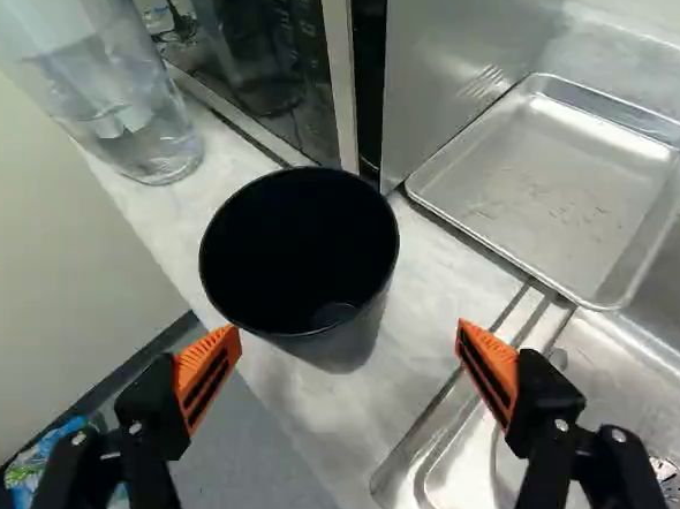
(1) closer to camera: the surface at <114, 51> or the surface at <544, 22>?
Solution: The surface at <114, 51>
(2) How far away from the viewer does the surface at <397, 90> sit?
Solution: 21.3 centimetres
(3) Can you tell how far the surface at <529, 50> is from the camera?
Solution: 35.5 centimetres
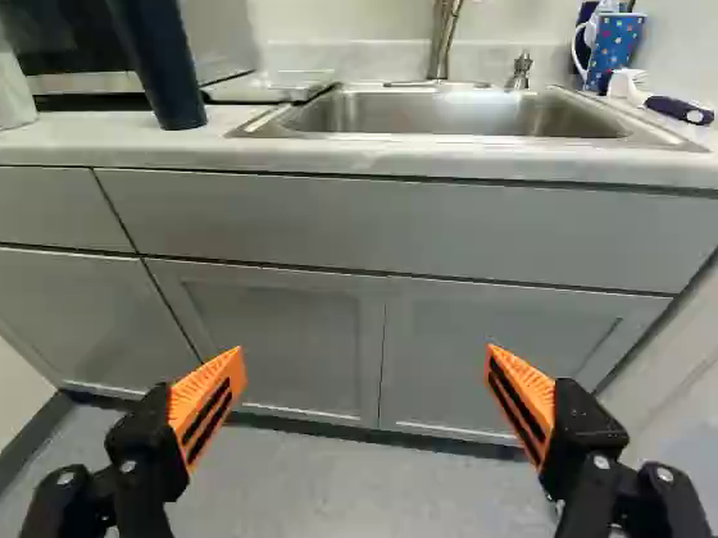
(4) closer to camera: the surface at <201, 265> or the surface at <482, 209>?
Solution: The surface at <482, 209>
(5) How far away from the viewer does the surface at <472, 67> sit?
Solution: 82.8 centimetres
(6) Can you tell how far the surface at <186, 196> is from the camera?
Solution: 47.8 centimetres
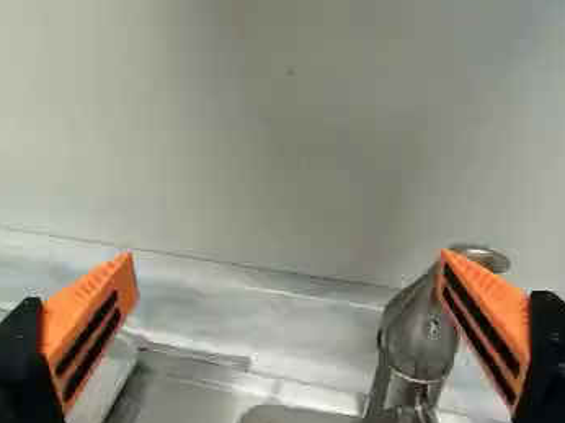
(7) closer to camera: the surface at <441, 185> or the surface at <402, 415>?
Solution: The surface at <402, 415>
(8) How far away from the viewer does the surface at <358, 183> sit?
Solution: 32.1 centimetres
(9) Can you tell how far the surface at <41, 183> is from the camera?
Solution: 39.5 centimetres
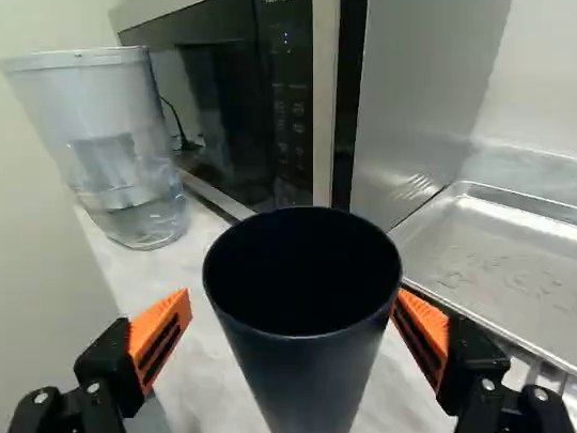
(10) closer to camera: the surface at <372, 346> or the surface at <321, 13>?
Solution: The surface at <372, 346>
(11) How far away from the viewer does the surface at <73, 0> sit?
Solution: 50.1 centimetres
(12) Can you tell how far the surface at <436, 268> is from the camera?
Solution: 32.7 centimetres
